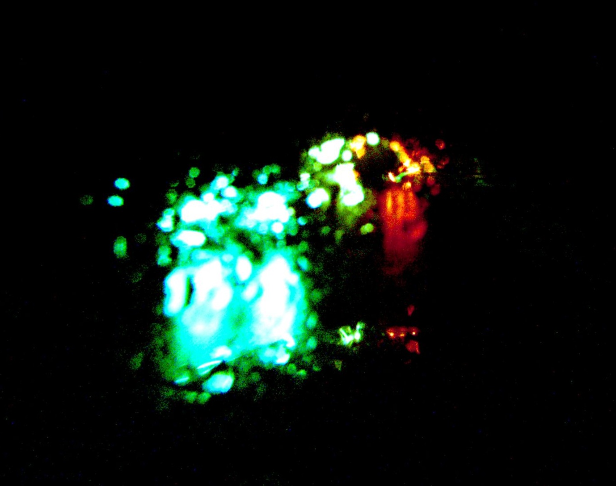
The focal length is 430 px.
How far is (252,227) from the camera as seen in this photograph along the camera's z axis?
9962 millimetres

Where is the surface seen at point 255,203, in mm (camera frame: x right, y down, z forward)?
(-1117, -858, 9959)

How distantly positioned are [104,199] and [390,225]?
6.64 metres

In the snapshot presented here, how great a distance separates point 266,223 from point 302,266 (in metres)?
3.27

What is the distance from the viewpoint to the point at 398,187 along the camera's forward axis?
25255 millimetres

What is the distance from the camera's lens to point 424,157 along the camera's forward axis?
5264 cm

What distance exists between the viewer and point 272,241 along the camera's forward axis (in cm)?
972

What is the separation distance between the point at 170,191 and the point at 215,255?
7.11m

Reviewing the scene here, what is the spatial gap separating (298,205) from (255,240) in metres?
1.16

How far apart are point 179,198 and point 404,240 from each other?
8.91 metres

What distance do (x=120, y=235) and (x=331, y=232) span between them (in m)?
4.45

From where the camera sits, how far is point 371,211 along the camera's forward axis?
13400 millimetres

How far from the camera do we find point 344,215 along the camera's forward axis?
12.8 meters

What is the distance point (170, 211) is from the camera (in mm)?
14381

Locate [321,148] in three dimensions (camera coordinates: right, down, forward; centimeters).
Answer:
(196, -1686, 8041)

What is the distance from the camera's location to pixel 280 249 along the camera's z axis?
825 centimetres

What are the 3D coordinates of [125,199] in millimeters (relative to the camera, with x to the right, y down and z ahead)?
(-4410, -1169, 12358)

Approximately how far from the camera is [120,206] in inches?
482
